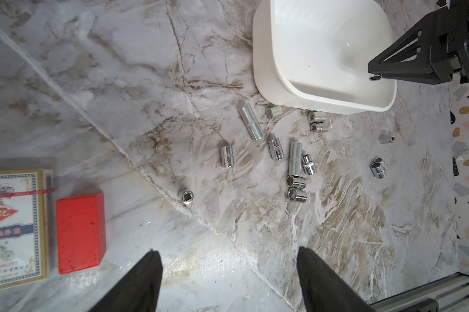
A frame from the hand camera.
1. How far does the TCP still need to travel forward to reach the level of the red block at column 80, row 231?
Around 5.0 centimeters.
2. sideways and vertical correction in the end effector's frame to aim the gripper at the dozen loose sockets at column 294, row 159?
Right 9.5 centimeters and down 4.3 centimeters.
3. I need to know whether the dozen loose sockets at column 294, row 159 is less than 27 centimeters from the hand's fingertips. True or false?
True.
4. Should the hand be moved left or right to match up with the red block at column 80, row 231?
Left.
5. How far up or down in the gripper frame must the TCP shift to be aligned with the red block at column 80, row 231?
Down 3.7 centimeters.
